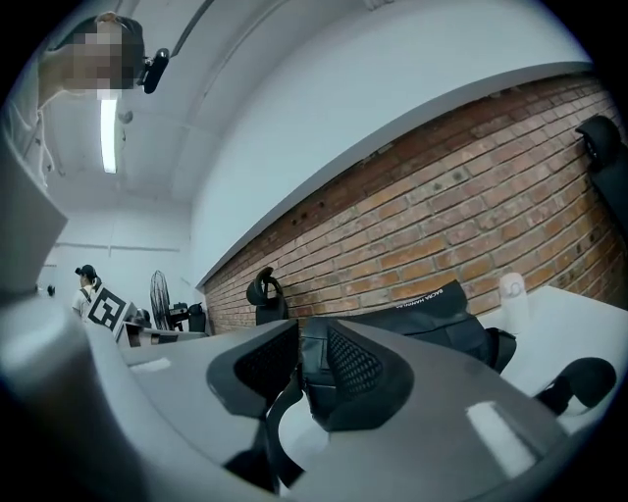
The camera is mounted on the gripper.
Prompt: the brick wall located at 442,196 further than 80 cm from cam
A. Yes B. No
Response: B

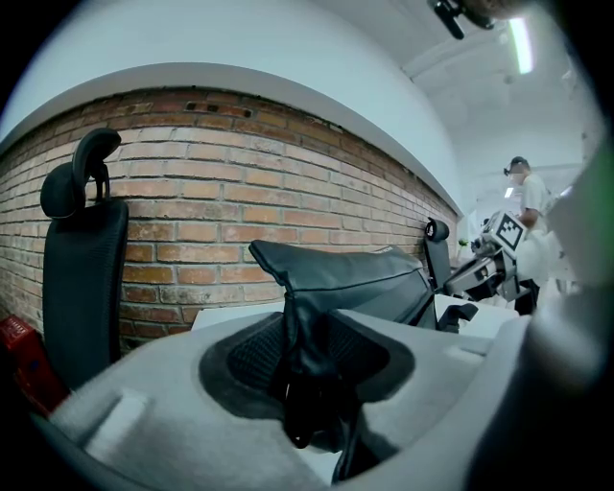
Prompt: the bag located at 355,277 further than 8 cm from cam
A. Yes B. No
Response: A

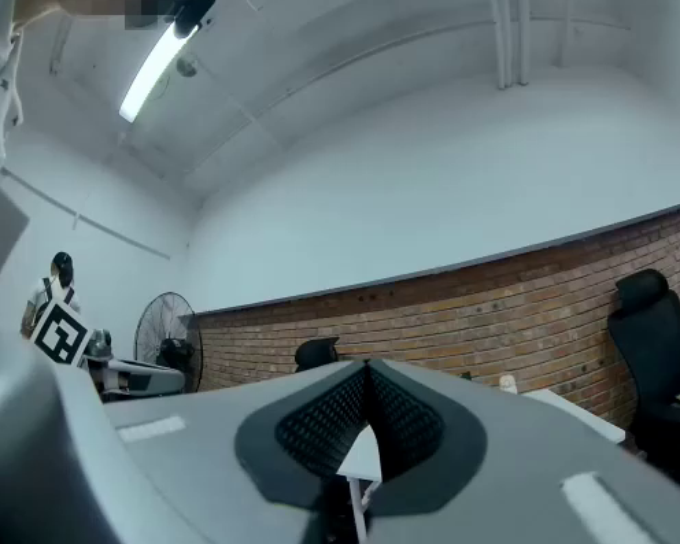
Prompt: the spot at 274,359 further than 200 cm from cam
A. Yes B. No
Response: B

